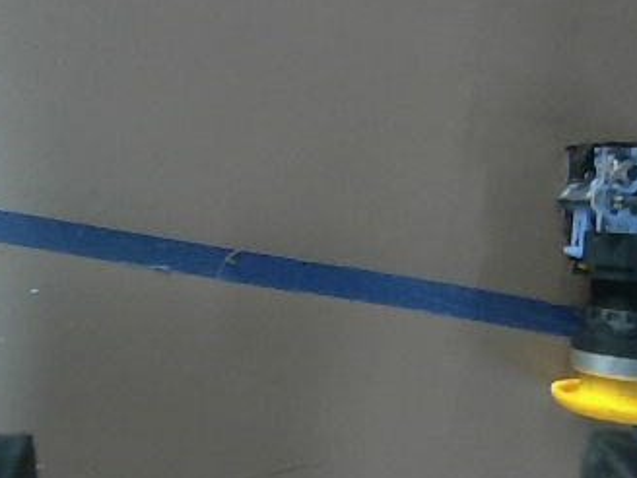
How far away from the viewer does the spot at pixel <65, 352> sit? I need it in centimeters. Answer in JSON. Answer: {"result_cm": 27.2}
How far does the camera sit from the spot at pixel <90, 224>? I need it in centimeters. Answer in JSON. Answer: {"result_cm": 26.8}
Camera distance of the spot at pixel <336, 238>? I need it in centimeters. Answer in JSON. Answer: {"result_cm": 27.6}
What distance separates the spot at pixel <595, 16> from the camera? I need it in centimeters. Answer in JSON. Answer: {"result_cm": 27.6}
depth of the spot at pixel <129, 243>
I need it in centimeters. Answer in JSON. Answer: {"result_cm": 27.0}
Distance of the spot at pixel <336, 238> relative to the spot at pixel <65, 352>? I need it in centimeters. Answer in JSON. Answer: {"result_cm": 9.0}
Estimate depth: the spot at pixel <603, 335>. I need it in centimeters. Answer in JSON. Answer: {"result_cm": 26.2}
